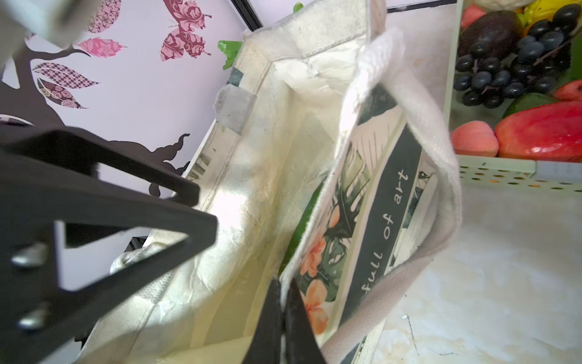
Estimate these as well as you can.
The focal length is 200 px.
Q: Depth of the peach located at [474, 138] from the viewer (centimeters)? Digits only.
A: 20.6
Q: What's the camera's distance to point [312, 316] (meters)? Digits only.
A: 0.111
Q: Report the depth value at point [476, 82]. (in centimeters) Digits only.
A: 24.7
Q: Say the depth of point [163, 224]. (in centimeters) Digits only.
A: 9.1
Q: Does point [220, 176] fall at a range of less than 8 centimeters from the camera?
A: No
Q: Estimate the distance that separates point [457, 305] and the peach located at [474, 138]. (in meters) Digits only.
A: 0.167
